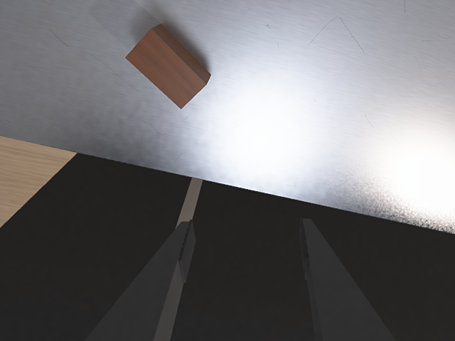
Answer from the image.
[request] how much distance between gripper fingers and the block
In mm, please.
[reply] The gap is 176 mm.
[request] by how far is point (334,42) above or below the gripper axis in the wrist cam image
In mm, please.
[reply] Target offset 47 mm up.
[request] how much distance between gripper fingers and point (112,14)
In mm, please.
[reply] Around 235 mm to point (112,14).
